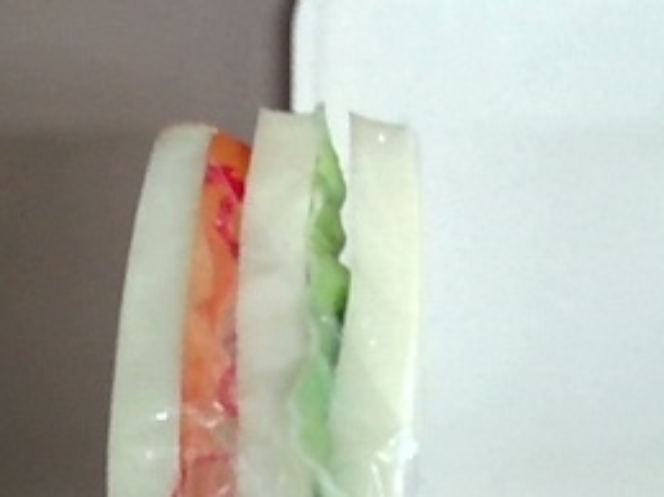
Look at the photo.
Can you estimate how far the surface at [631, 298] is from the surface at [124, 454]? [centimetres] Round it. 32 cm.
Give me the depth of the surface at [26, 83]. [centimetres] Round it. 35 cm.
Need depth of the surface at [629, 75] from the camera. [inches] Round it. 15 in.
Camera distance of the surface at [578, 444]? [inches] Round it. 17 in.
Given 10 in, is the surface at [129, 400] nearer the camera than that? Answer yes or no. Yes.
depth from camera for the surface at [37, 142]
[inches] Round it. 14 in.
